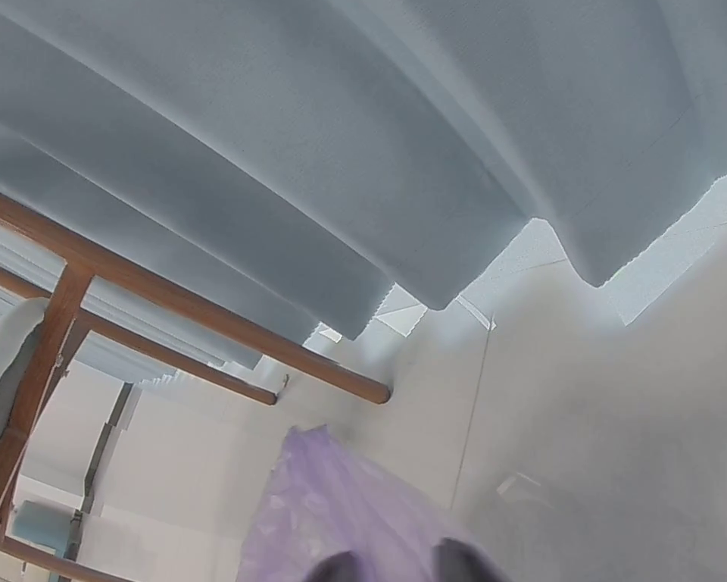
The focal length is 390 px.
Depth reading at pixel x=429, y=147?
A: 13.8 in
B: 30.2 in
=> A: 13.8 in
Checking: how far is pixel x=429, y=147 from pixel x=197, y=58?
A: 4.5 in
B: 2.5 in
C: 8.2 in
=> C: 8.2 in
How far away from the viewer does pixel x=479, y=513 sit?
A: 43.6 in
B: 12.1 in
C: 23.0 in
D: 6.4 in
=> B: 12.1 in
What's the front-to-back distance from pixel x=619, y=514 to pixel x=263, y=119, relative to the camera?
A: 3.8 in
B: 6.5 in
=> A: 3.8 in
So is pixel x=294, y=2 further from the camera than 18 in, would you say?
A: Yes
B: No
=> B: No
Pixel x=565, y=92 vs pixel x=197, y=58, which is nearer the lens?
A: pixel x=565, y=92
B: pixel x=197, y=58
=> A: pixel x=565, y=92
